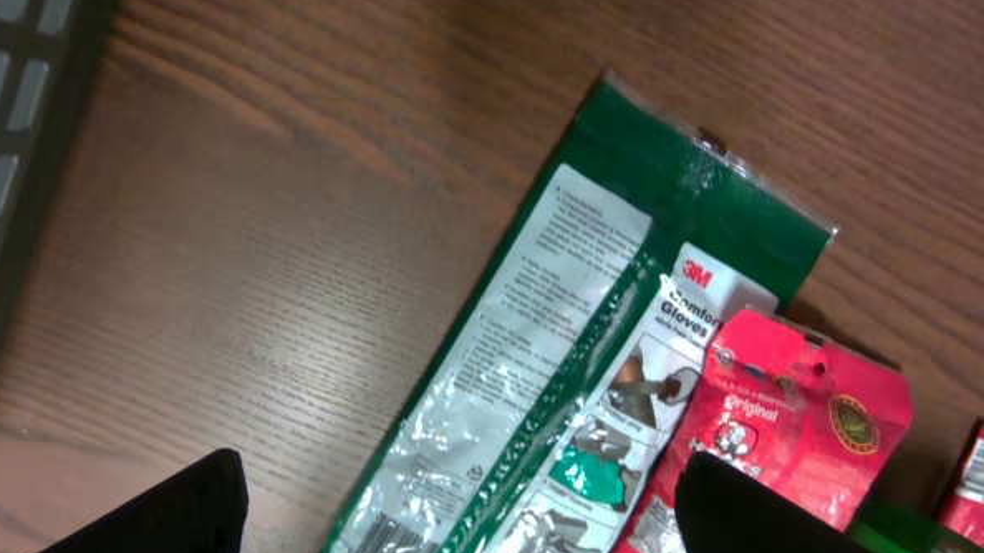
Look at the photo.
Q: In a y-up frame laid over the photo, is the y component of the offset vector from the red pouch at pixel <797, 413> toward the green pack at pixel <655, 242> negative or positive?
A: Positive
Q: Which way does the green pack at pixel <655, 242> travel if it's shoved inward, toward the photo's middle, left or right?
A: Left
